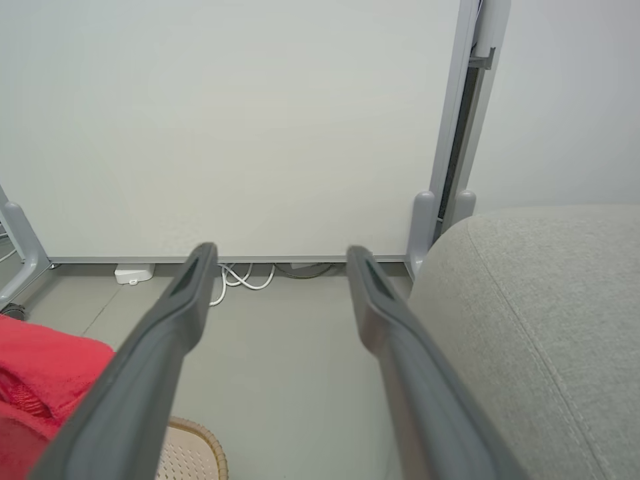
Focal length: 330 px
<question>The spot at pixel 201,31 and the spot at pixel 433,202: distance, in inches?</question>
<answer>21.1</answer>
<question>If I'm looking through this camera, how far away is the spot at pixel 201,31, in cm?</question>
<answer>51.4</answer>
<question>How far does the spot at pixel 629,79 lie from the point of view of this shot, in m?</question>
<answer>0.563</answer>
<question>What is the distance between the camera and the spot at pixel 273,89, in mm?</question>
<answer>568</answer>
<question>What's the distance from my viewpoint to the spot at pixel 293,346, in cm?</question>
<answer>65.1</answer>
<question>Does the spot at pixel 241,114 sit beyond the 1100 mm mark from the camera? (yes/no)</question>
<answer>No.</answer>
